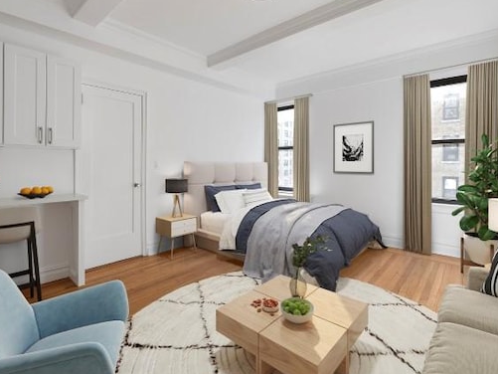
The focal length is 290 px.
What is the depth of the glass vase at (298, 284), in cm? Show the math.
Edges: (300, 268), (300, 298)
Real span ≈ 20.3 cm
Apparent span = 298 - 268 = 30 px
Depth = focal length × real span / apparent span = 290 × 20.3 / 30 = 196.2 cm
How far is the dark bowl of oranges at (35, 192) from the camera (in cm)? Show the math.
Edges: (17, 193), (53, 191)
Real span ≈ 36.4 cm
Apparent span = √((53 - 17)² + (193 - 191)²) = 36 px
Depth = focal length × real span / apparent span = 290 × 36.4 / 36 = 293.2 cm
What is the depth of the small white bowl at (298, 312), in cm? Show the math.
Edges: (280, 310), (313, 310)
Real span ≈ 19.8 cm
Apparent span = 313 - 280 = 33 px
Depth = focal length × real span / apparent span = 290 × 19.8 / 33 = 174.0 cm
